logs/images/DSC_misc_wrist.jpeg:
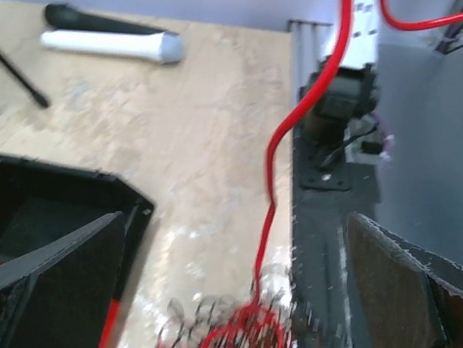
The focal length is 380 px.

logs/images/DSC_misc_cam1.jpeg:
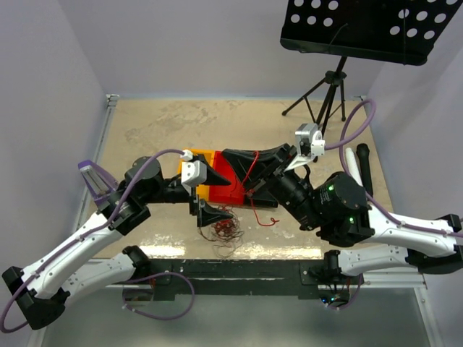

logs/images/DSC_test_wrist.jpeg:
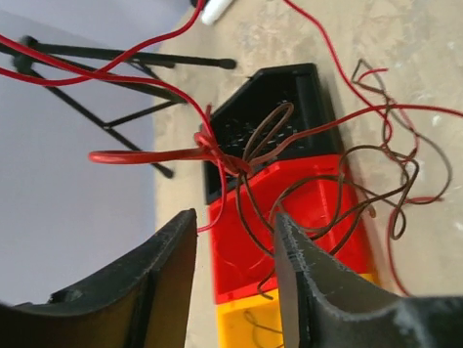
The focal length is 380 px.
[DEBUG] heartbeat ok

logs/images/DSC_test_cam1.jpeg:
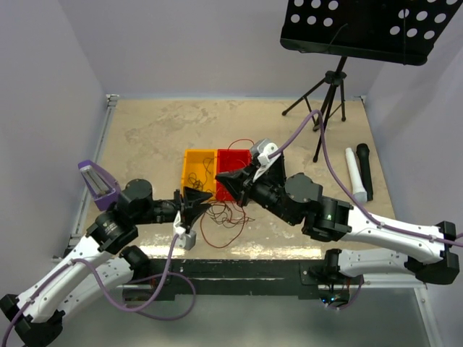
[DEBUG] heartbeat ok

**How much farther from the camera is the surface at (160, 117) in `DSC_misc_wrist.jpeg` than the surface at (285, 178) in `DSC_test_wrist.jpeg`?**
0.182 metres

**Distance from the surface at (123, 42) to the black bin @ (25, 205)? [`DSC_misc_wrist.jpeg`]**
~0.308 metres

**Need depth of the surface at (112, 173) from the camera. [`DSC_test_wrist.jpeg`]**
~0.833 metres

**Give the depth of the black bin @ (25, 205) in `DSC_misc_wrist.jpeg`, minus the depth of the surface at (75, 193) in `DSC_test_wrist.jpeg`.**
-0.287 metres

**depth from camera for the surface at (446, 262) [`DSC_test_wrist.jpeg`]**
~0.310 metres

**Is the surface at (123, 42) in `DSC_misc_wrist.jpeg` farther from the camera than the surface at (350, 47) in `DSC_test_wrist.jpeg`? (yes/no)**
Yes

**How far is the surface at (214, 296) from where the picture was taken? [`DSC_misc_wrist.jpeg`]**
~0.440 metres

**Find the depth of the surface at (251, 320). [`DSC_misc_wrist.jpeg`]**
~0.421 metres

